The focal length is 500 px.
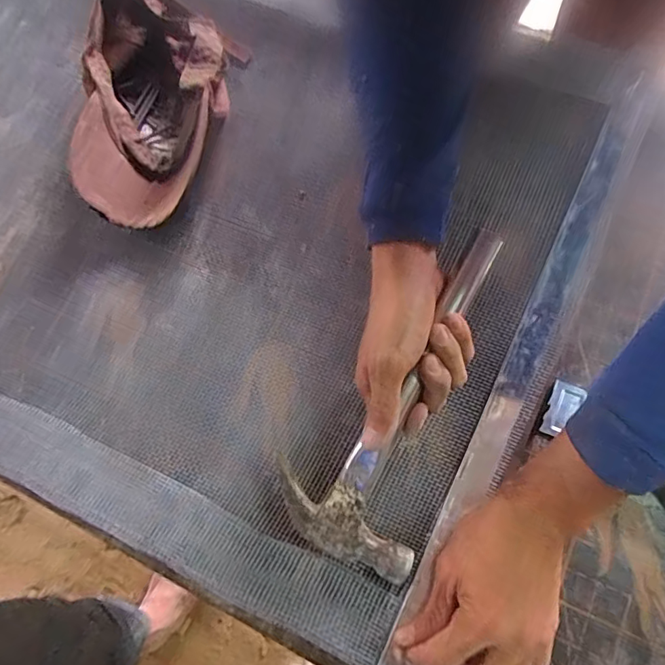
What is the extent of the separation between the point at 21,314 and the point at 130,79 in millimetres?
283

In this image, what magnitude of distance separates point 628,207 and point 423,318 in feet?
0.871

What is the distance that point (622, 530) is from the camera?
406 mm

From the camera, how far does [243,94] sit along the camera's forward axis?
1.893 ft

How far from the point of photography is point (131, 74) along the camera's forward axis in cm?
57.6

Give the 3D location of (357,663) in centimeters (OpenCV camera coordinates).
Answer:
(1.9, 25.2, 38.0)

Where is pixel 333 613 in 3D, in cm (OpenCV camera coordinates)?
(0.1, 22.1, 39.3)

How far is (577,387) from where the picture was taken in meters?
0.443

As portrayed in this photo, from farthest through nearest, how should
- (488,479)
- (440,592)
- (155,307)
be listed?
1. (155,307)
2. (488,479)
3. (440,592)

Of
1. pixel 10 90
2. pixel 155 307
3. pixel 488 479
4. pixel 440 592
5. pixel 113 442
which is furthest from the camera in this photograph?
pixel 10 90

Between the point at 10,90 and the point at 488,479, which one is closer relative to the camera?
the point at 488,479

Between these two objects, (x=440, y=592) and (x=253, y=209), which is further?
(x=253, y=209)

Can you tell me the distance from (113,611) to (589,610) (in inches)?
28.67

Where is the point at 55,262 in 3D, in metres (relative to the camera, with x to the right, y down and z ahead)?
(-0.288, -0.073, 0.542)

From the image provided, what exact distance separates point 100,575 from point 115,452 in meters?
0.709

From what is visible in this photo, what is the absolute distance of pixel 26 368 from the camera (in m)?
0.504

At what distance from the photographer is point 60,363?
1.660 ft

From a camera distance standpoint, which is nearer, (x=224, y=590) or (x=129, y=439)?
(x=224, y=590)

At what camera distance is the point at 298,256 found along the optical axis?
0.514m

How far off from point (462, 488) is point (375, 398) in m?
0.116

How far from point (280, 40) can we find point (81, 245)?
32.5cm

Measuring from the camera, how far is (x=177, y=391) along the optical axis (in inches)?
19.11

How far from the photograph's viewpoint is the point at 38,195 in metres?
0.570
